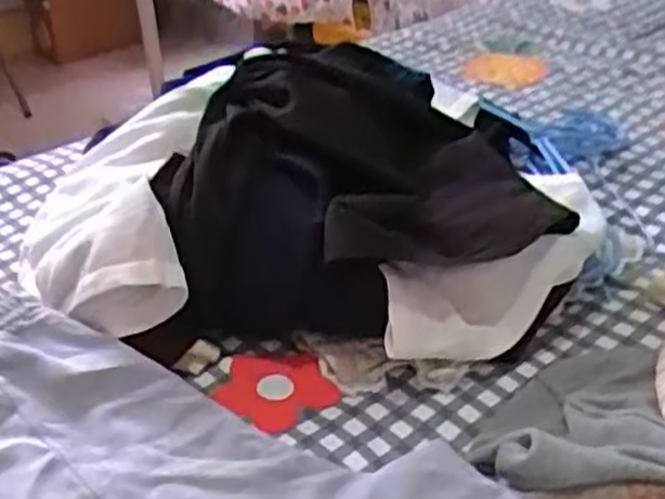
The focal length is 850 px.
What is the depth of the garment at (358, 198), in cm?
72.6
